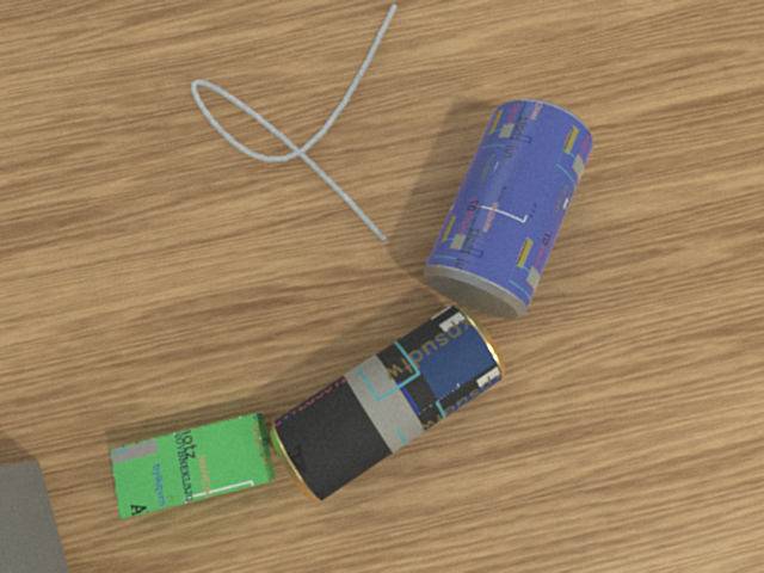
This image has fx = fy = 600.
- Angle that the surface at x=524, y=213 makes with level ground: 13°
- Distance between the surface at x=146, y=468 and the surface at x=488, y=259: 232 mm
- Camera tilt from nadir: 12°
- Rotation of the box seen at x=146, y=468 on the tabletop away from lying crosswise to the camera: 14°
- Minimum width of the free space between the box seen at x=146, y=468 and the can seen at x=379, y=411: 8 mm
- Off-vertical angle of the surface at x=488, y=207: 68°
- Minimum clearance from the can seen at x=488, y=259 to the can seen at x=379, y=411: 7 mm
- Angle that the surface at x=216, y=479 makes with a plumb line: 90°
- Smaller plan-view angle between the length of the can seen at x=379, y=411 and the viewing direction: 58°
